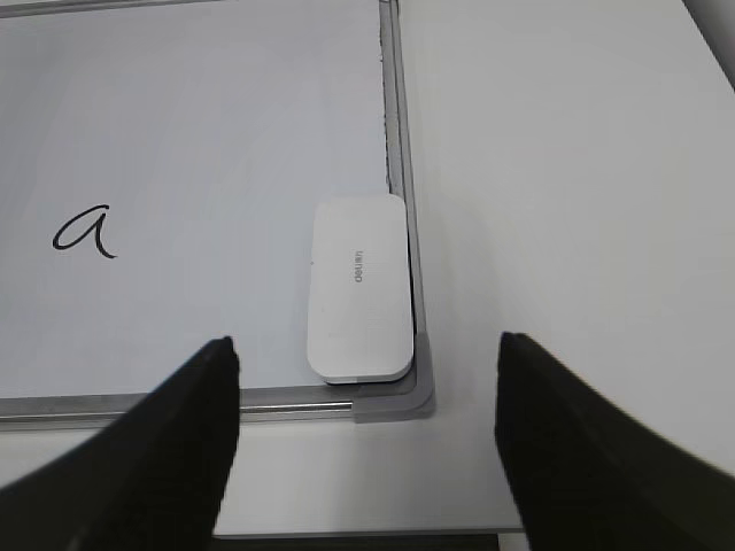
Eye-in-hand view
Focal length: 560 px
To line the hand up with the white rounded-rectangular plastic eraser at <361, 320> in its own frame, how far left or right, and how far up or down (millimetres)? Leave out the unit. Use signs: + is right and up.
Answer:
1, -102
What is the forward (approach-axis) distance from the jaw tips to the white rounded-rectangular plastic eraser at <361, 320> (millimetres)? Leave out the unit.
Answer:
190
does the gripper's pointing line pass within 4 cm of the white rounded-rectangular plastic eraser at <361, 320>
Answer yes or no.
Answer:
no
